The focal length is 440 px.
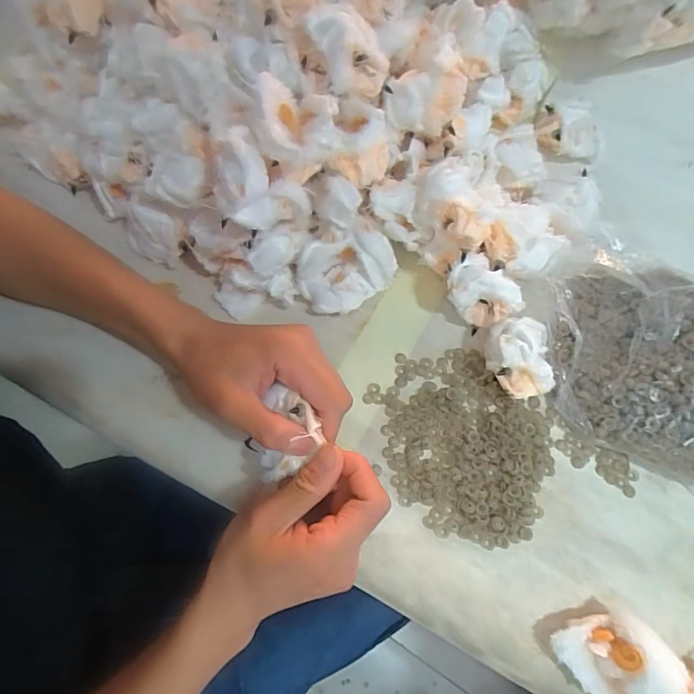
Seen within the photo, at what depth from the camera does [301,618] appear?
0.440 meters

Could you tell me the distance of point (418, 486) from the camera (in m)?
0.324

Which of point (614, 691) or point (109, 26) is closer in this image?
point (614, 691)

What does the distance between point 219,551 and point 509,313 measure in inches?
10.34

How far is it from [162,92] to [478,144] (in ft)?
0.822

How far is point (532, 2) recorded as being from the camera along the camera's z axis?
0.416 meters

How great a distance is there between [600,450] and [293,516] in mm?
237

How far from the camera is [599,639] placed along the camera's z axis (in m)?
0.280

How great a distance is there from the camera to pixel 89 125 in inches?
13.26

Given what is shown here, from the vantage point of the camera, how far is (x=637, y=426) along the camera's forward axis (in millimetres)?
314

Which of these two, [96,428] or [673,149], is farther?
[673,149]

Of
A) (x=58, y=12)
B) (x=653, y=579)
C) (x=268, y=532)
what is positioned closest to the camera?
(x=268, y=532)

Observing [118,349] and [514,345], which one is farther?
[118,349]

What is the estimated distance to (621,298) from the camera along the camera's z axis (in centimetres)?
34.4

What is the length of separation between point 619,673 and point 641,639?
0.025m

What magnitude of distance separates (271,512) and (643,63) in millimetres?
543

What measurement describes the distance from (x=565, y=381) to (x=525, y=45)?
31.1cm

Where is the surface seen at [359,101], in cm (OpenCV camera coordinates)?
(0.8, -16.9, 30.4)

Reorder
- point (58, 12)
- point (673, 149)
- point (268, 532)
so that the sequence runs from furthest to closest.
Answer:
point (673, 149) → point (58, 12) → point (268, 532)

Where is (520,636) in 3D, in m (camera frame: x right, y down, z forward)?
(0.116, 0.194, 0.296)

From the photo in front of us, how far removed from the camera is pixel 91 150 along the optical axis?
345 mm

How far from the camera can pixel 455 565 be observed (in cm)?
31.2

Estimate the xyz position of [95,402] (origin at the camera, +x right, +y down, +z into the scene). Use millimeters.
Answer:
(-192, 43, 337)
